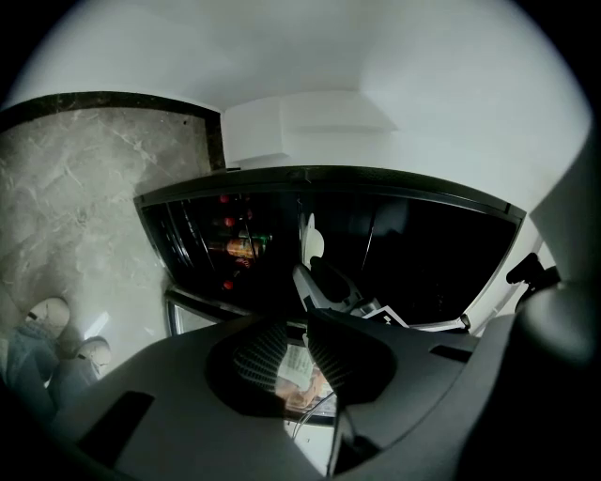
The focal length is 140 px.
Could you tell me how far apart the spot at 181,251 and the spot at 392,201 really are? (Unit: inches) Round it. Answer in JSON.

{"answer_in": 28}

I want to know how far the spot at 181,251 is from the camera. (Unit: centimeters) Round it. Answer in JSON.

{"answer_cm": 38}

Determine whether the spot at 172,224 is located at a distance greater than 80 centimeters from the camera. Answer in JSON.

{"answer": false}

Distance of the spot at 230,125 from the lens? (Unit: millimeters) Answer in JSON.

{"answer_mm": 461}

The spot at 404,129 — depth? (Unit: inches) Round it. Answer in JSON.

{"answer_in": 15}

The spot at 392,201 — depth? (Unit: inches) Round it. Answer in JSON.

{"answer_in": 17}

